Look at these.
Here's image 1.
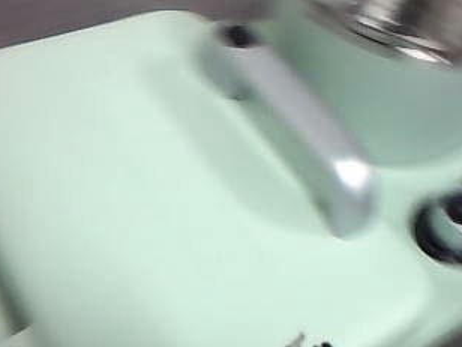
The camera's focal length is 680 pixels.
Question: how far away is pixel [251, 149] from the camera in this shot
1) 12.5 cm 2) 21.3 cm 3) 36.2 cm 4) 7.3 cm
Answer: 3)

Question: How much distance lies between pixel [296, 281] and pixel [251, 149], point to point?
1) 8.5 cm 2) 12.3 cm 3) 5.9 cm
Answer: 1)

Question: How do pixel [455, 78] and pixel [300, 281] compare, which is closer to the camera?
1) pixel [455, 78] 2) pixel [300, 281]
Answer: 2)

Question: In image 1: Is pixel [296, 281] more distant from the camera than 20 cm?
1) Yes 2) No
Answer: 1)

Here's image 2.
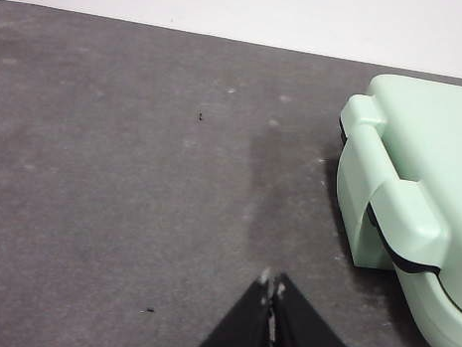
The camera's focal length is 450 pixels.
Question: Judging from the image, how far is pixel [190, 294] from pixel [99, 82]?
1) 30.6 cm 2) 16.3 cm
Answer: 1)

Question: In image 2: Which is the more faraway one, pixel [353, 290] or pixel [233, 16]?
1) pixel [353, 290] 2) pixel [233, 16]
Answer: 2)

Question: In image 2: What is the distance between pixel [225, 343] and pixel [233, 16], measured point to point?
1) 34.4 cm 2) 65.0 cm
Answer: 2)

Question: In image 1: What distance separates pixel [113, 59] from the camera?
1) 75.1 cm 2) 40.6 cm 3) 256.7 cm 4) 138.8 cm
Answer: 2)

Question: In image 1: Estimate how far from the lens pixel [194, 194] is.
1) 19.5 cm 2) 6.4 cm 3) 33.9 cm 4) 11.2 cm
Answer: 3)

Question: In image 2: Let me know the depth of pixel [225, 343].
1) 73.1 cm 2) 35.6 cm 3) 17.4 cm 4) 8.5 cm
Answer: 4)

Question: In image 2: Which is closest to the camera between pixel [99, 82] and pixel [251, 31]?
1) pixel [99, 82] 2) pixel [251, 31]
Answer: 1)

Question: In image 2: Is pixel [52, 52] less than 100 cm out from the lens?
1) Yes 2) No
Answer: 1)

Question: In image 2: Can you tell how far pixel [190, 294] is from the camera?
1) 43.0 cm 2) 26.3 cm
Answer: 2)

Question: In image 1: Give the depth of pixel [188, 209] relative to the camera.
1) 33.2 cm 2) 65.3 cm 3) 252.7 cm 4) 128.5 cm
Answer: 1)

